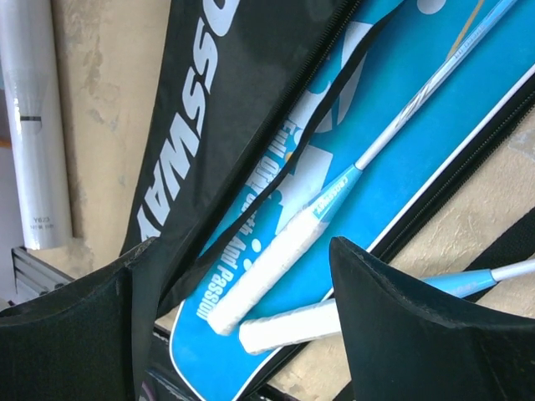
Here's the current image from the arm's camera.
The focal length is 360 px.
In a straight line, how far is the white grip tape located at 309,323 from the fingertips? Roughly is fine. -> 16 cm.
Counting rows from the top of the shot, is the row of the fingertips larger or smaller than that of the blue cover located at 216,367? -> The row number is smaller for the fingertips.
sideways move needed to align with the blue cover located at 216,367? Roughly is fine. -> Around 3 cm to the left.
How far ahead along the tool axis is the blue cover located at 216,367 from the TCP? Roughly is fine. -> Still 2 cm.
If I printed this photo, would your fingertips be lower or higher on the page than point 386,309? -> In the photo, the fingertips appear higher than point 386,309.
